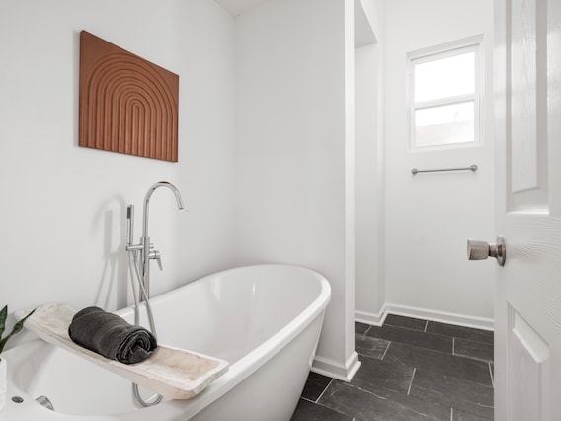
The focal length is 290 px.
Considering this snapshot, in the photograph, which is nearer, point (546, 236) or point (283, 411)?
point (546, 236)

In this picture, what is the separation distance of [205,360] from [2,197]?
996 mm

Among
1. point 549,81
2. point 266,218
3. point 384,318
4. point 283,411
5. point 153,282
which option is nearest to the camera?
point 549,81

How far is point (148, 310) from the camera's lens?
1.33 m

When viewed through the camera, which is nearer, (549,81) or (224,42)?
(549,81)

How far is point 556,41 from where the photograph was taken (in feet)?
1.24

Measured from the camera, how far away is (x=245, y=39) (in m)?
2.23

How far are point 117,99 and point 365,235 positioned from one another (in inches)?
83.9

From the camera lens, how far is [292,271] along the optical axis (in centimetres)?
188

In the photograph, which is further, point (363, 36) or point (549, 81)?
point (363, 36)

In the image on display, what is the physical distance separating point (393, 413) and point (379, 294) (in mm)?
1269

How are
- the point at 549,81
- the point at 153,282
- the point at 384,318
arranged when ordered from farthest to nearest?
the point at 384,318, the point at 153,282, the point at 549,81

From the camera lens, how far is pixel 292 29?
6.58ft

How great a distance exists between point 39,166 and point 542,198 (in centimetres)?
158

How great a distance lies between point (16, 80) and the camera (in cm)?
111

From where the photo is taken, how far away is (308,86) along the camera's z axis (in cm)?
194

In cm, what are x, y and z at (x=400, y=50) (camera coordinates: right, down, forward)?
(115, -152, 272)

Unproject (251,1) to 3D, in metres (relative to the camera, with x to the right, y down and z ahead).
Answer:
(-0.21, -1.52, 2.10)

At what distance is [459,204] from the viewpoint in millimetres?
2506

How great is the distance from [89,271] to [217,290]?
72 cm

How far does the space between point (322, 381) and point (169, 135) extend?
5.66 feet

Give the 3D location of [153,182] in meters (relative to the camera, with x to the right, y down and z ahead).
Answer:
(-0.73, -0.16, 1.66)

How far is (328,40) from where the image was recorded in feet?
6.09
